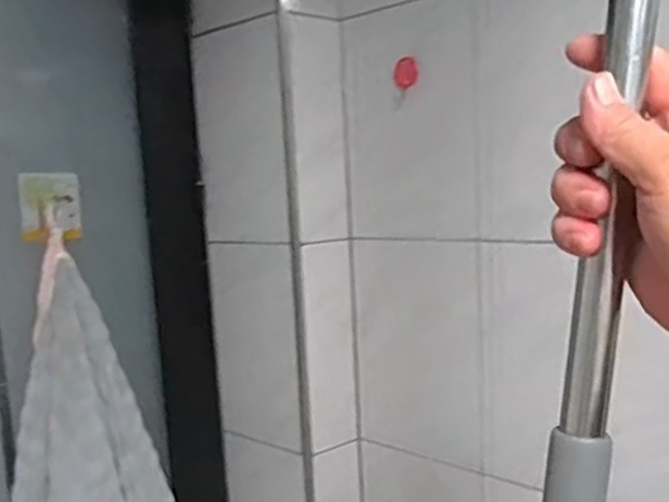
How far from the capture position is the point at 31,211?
3.272 feet

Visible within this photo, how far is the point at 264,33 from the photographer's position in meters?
1.043

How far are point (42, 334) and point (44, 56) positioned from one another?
395mm

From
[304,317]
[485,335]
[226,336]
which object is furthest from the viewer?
[226,336]

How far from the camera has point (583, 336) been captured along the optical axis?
0.350 m

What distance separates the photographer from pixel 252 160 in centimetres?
109.1

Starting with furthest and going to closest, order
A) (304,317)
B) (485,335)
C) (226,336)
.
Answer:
(226,336) > (304,317) > (485,335)

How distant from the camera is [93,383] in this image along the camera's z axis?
964 millimetres

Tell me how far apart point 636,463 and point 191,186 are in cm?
77.0

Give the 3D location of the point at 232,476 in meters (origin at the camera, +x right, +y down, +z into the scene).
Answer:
(-0.166, 0.368, 1.189)

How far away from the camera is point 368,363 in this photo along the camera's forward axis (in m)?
1.089

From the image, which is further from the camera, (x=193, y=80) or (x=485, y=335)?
(x=193, y=80)

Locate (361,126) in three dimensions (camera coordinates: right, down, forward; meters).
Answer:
(0.038, -0.172, 1.063)

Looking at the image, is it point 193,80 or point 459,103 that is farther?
point 193,80

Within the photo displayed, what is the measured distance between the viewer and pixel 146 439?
1.046 m

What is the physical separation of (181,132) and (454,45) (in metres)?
0.439

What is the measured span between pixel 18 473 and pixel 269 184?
514 mm

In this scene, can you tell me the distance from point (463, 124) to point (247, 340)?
17.77 inches

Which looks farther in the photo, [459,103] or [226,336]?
[226,336]

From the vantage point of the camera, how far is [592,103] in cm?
32.8

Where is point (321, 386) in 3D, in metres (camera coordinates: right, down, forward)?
(-0.019, 0.197, 1.062)

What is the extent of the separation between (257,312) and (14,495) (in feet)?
1.345

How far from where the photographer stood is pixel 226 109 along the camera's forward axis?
111.2 cm
